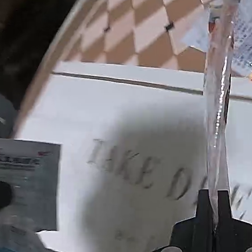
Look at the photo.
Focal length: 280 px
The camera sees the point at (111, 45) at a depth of 39.5 centimeters.
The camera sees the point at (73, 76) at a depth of 41.5 centimeters.
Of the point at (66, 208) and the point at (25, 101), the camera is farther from the point at (25, 101).
